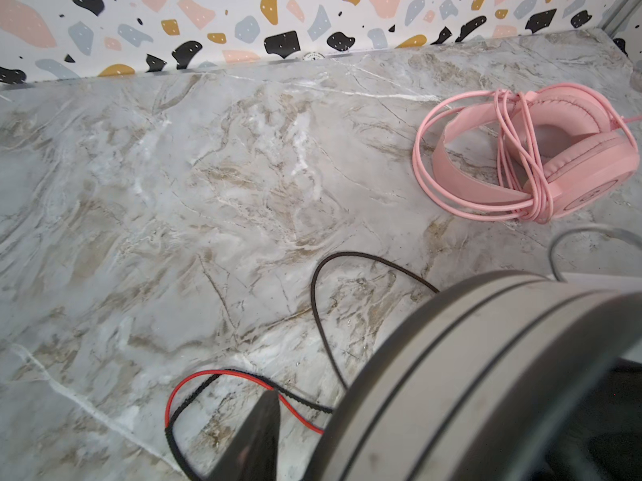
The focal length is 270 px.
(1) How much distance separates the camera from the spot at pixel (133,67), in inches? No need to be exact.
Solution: 18 inches, roughly.
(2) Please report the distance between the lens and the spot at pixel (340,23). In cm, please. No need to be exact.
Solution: The depth is 46 centimetres.
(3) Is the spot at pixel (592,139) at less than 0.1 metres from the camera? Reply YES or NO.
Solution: NO
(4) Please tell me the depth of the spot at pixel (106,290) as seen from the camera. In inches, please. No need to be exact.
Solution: I'd estimate 11 inches.
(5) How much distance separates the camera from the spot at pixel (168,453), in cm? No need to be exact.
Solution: 23 centimetres from the camera.
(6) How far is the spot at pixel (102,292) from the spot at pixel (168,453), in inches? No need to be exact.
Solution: 6 inches or so.
